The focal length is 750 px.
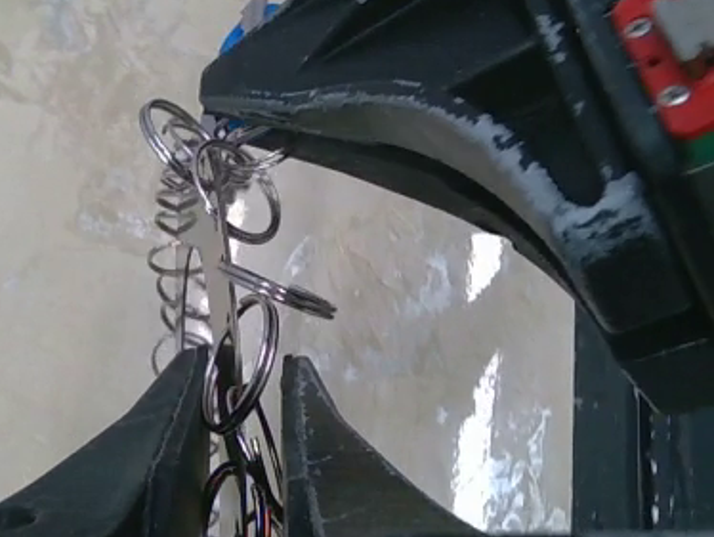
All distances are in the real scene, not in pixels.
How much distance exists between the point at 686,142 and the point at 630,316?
2.6 centimetres

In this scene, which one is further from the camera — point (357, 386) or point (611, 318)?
point (357, 386)

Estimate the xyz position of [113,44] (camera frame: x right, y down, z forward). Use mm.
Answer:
(-157, -144, 464)

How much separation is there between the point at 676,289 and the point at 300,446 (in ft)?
0.161

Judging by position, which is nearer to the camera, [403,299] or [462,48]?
[462,48]

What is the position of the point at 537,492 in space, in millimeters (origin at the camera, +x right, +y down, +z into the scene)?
(94, 117, 404)

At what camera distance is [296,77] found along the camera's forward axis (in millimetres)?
150

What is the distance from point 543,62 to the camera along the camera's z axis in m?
0.101

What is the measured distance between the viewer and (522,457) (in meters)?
0.409

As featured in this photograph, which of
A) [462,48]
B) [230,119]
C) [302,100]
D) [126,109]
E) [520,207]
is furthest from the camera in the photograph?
[126,109]

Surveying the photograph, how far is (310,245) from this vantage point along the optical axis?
1.426ft

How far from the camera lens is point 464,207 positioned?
134mm

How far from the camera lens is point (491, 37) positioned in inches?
4.74

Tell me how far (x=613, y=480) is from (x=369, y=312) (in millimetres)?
157

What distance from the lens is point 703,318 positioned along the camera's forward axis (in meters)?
0.095

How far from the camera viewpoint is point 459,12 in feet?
0.425

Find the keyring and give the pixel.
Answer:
(184, 258)

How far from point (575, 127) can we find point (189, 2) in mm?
441
